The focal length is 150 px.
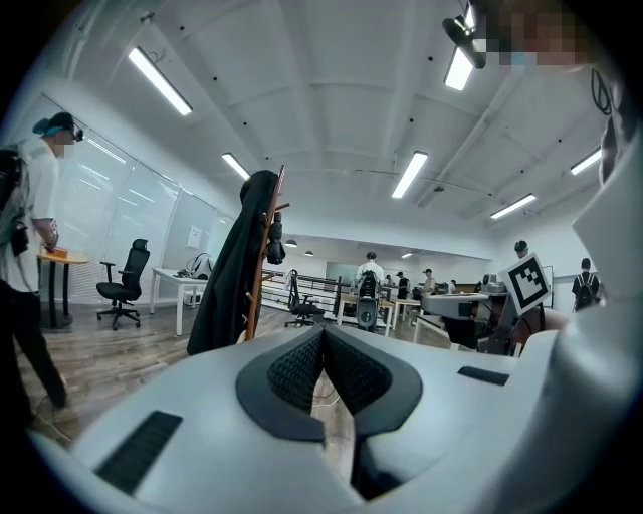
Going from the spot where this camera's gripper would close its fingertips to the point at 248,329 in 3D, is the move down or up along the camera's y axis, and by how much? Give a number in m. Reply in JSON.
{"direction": "down", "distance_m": 0.342}

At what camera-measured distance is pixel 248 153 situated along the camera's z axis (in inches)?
117.76

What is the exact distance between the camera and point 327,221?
4.190m

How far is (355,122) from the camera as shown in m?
2.201

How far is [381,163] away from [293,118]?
2.069 metres

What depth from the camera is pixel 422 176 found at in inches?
118.09

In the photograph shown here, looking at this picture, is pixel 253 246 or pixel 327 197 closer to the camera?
pixel 253 246

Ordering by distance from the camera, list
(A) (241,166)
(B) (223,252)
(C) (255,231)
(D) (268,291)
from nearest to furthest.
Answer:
(B) (223,252), (C) (255,231), (A) (241,166), (D) (268,291)

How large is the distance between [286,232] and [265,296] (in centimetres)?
226.1

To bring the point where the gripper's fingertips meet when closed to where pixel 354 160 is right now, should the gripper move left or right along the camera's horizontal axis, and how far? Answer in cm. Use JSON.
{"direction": "right", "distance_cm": 71.5}

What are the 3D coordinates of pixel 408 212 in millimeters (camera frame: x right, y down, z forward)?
(2414, -1192, 3896)

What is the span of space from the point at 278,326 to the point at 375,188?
4.188 m

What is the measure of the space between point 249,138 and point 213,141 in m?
0.854

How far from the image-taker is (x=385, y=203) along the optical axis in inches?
158.21

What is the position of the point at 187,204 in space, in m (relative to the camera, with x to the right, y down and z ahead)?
(-2.973, -1.099, 2.584)

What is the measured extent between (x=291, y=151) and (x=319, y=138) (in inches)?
31.95

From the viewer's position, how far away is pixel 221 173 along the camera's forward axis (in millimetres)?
3251

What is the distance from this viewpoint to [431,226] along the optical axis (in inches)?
147.95

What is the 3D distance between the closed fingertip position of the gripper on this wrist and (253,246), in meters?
0.744

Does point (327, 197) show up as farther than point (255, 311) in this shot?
Yes

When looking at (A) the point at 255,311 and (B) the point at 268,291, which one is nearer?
(A) the point at 255,311

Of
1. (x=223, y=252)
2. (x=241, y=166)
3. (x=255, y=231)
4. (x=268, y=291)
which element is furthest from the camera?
(x=268, y=291)

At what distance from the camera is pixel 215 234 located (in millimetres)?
3580

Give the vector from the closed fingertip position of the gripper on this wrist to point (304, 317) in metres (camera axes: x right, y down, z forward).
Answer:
(-0.386, 1.270, 2.898)

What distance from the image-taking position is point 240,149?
9.355 feet

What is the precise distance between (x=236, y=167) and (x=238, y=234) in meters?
2.740

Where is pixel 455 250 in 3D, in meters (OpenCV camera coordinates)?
(3.836, -0.111, 3.584)
